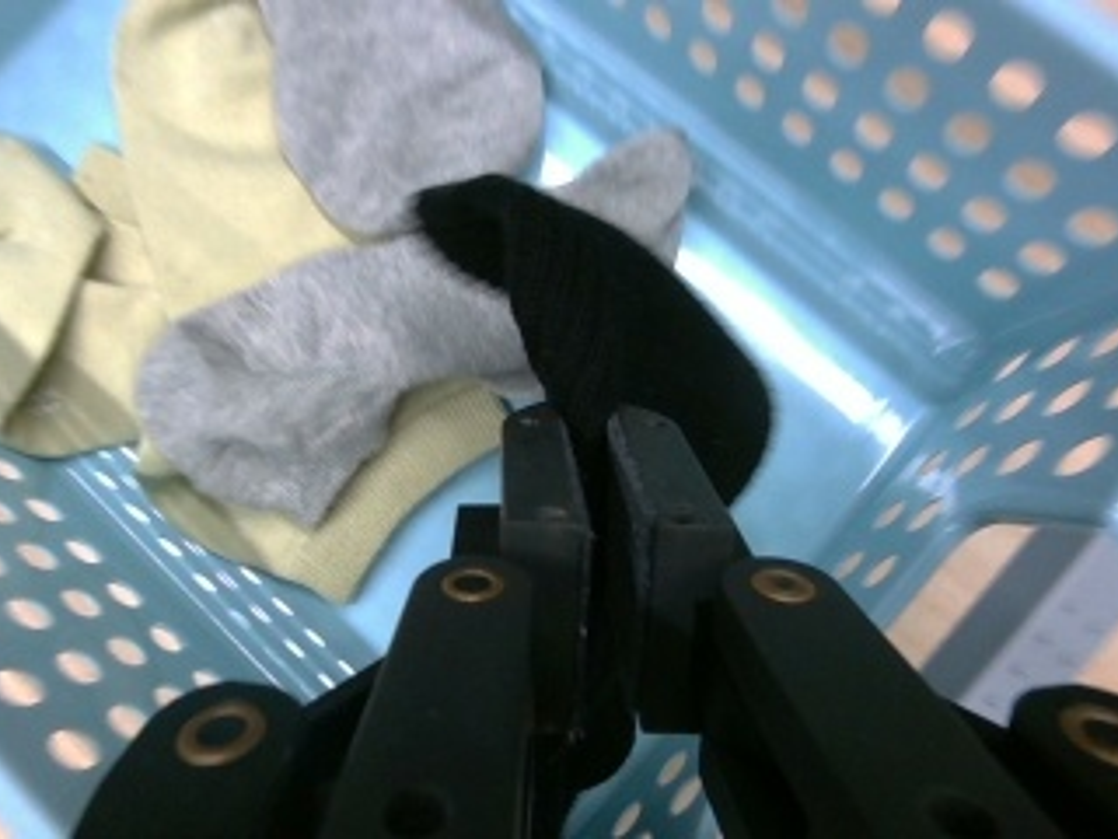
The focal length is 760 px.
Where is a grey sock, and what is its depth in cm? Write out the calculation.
Position in the image: (410, 75)
Opposite edges: (277, 118), (539, 118)
Apparent size = 539 − 277 = 262 px
Physical size ≈ 7.1 cm
Distance = focal length × physical size ÷ apparent size = 760 × 7.1 ÷ 262 = 20.6 cm
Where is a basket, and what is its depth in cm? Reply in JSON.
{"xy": [973, 242], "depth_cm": 17.1}
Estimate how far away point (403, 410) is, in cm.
19.2
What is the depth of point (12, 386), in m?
0.194
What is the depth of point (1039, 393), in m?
0.153
